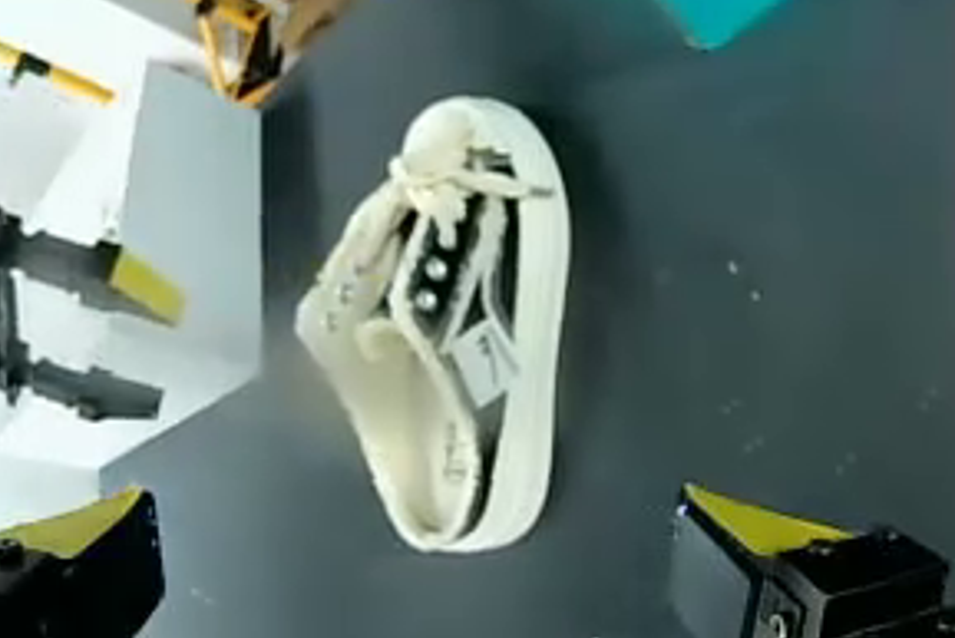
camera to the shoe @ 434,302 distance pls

325 millimetres

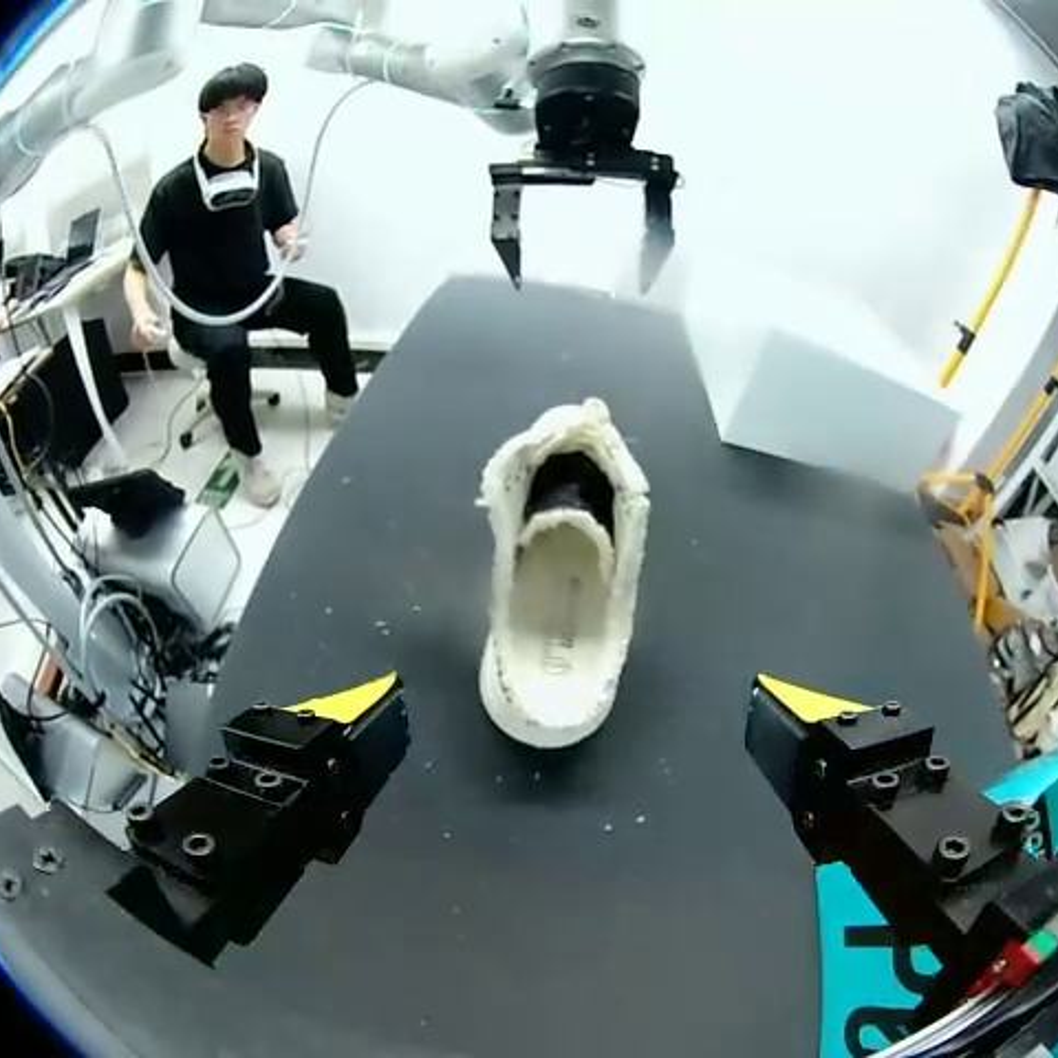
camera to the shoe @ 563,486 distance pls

286 millimetres

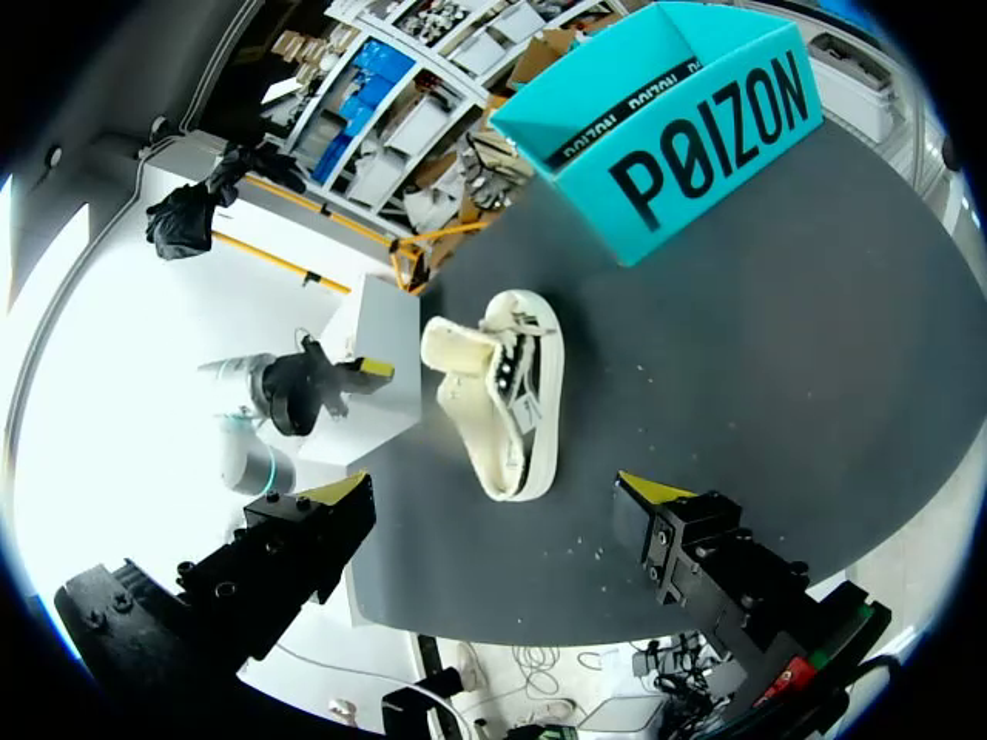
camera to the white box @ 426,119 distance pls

1577 millimetres

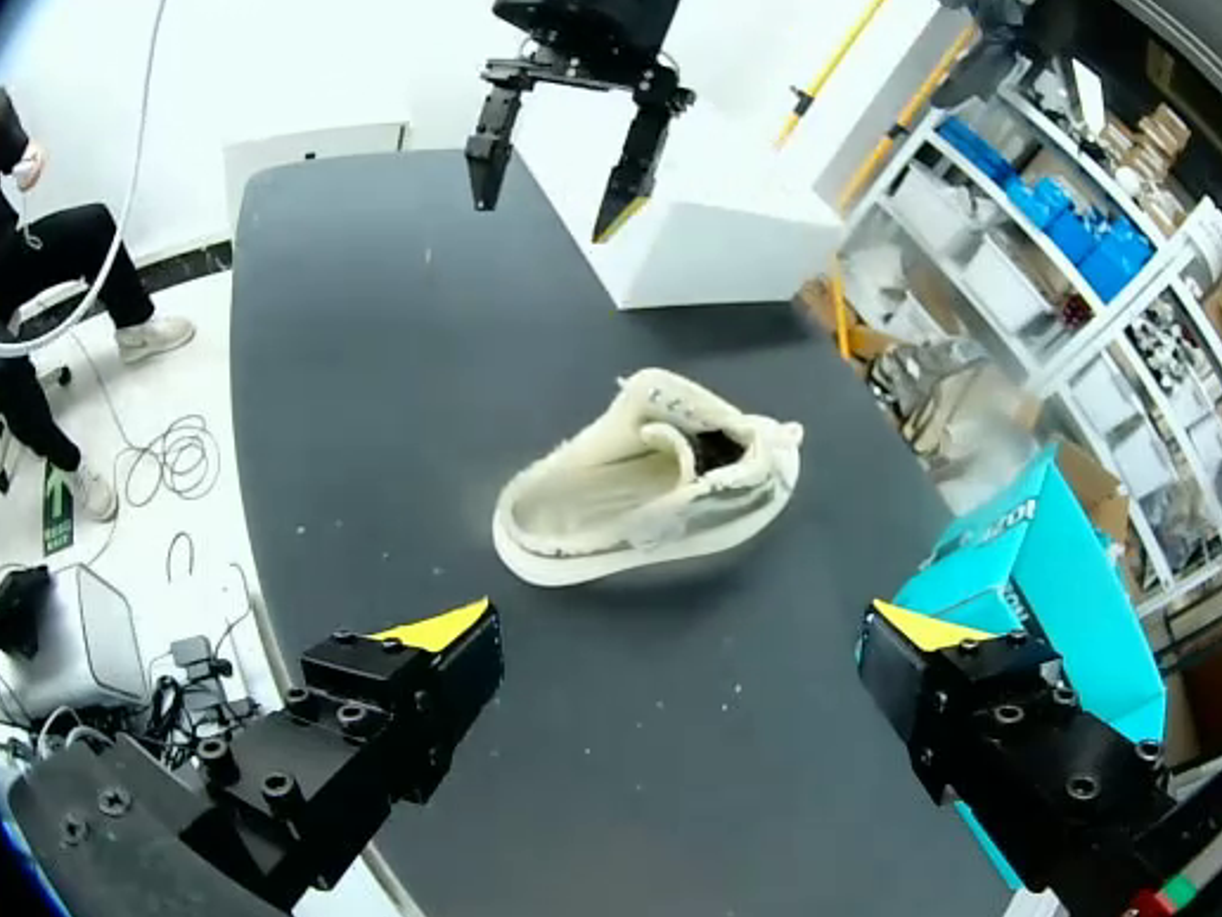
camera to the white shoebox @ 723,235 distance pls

489 millimetres

